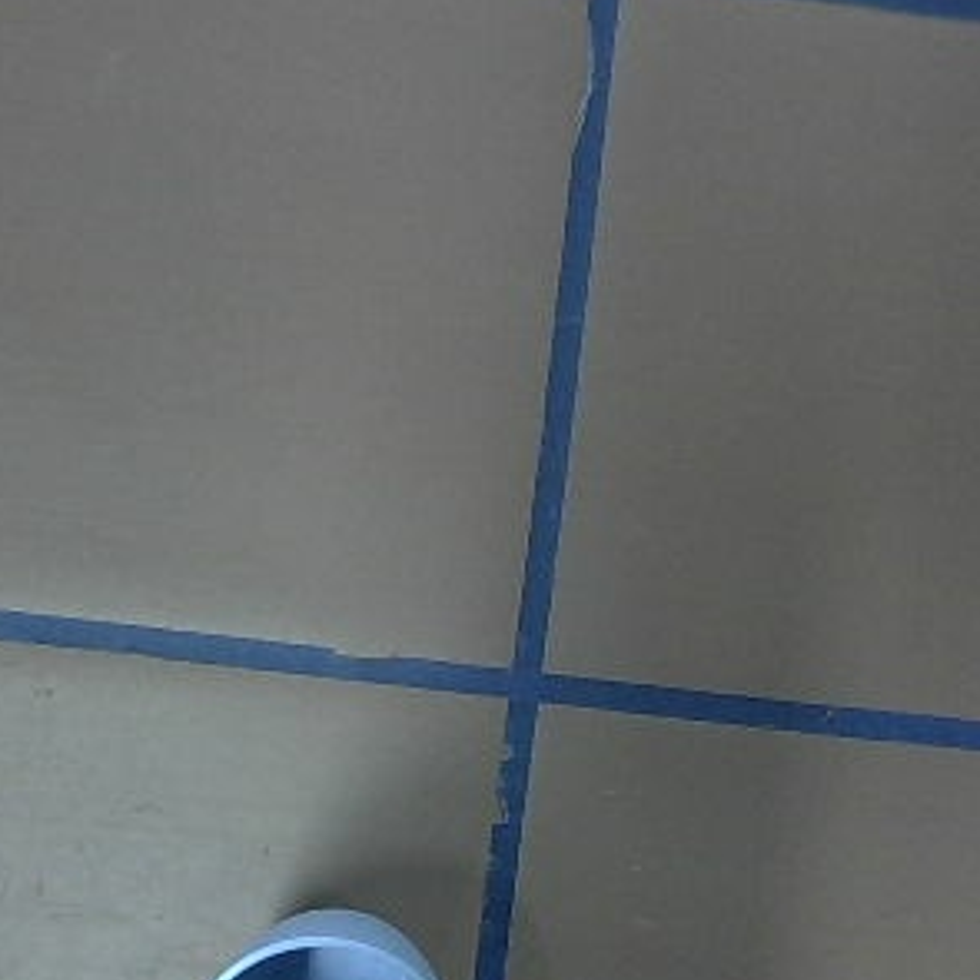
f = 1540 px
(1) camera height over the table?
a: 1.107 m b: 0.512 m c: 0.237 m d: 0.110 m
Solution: b
